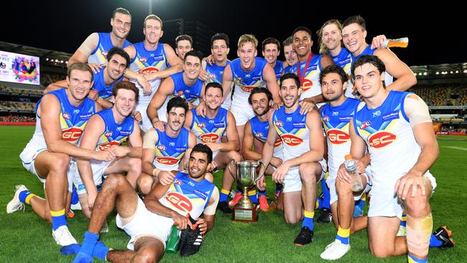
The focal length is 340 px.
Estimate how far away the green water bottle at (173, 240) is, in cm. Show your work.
Edges: (175, 225), (171, 252)
Actual size ~ 29.7 cm
Size in the image = sqrt((175 - 171)**2 + (252 - 225)**2) = 27 px
Distance = focal length * actual size / size in the image = 340 * 29.7 / 27 = 374.0 cm
